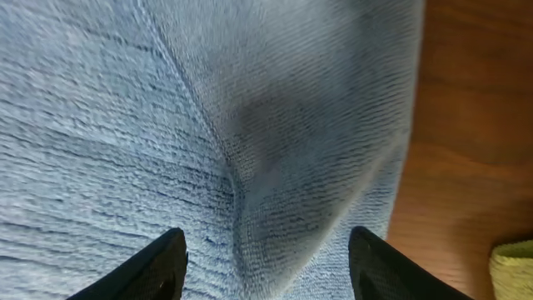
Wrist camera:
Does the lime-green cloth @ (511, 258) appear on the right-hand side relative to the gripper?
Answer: Yes.
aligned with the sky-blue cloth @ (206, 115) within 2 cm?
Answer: No.
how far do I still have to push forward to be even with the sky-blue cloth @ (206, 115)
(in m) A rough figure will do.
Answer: 0.05 m.
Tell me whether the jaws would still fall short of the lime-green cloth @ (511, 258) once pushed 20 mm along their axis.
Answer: Yes.
